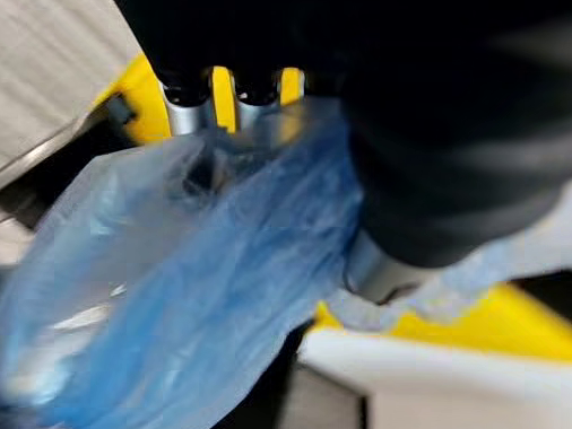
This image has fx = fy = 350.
Depth comparison of the spot at column 393, row 237 and the spot at column 494, row 254: the farther is the spot at column 494, row 254.
The segment joining the spot at column 494, row 254 and the spot at column 267, row 143 has a length of five inches.
In the real scene, the spot at column 393, row 237 and the spot at column 483, row 252 are separated by four inches, point to point.
The distance of the spot at column 94, row 255 from the spot at column 302, row 181 is about two inches.
Looking through the camera, the spot at column 483, row 252 is about six inches away.
Looking through the camera, the spot at column 94, row 255 is about four inches away.
